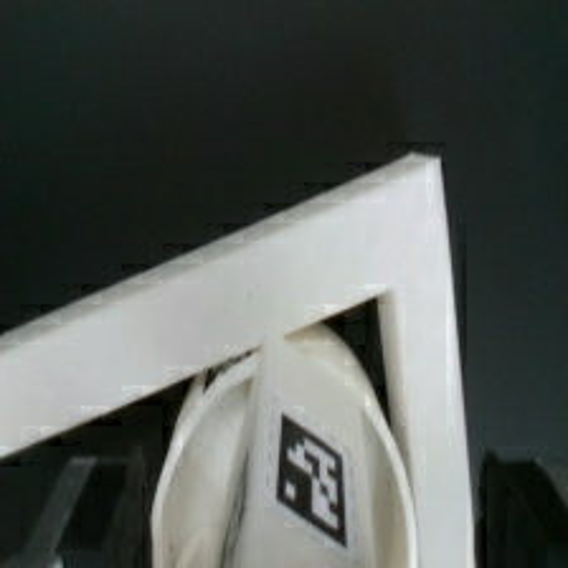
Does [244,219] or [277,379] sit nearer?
[277,379]

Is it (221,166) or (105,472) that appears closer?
(105,472)

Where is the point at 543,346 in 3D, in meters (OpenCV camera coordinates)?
(0.112, 0.016, 0.175)

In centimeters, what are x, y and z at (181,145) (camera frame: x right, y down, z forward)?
(-4.3, -3.0, 16.0)

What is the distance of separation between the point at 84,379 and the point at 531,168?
178 mm

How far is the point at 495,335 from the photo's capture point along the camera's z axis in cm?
17.4

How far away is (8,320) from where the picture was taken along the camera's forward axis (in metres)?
0.165

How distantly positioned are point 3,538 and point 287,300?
0.145 metres

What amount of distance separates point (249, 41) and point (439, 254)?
0.277 feet

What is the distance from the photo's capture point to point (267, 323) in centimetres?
13.8

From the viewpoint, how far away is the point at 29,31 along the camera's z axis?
15.3 cm

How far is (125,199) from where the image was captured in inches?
6.36

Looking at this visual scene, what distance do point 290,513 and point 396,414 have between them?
0.066m

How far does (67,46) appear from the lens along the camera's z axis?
154mm

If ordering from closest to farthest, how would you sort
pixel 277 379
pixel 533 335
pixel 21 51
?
pixel 277 379
pixel 21 51
pixel 533 335

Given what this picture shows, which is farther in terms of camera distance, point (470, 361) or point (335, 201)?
point (470, 361)

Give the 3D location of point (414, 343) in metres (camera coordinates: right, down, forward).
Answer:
(0.045, 0.013, 0.142)

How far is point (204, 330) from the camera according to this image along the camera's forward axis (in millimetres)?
137

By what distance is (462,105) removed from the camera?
0.163 meters

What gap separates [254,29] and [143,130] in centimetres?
4.9

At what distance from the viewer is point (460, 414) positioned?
145 millimetres

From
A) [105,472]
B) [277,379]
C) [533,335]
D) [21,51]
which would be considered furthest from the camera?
[533,335]

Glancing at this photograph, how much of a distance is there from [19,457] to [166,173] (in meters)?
0.095
